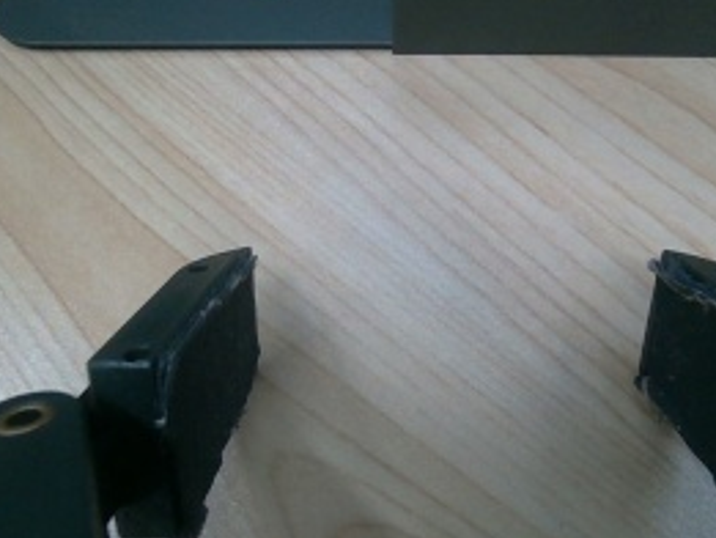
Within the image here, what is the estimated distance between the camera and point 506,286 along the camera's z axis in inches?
4.38

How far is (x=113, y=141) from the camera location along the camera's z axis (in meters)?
0.133

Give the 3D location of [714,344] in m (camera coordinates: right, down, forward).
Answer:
(0.043, 0.009, 0.069)

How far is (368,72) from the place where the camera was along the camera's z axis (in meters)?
0.140

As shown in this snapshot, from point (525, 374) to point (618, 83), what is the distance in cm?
7.6

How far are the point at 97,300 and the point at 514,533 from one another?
84mm

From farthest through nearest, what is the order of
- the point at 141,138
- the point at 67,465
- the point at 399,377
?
the point at 141,138 → the point at 399,377 → the point at 67,465

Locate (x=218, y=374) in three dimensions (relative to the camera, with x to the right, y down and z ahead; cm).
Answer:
(-1.8, 1.4, 7.8)

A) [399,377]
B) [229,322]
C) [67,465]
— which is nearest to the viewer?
[67,465]

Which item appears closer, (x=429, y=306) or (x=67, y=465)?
(x=67, y=465)

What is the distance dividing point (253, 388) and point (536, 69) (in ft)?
0.316

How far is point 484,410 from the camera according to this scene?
10.0 cm

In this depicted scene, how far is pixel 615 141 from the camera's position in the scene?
12.7 cm

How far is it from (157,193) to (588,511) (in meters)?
0.101

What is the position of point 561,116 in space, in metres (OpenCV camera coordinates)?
(0.045, -0.034, 0.131)

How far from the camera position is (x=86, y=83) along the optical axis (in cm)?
14.2

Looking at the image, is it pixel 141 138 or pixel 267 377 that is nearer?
pixel 267 377

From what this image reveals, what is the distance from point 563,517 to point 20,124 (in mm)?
137

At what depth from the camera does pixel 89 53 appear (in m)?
0.148

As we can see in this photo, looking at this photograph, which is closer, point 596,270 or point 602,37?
point 596,270

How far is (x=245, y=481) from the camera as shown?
0.097 metres

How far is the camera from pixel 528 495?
94 millimetres

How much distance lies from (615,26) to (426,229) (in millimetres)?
67
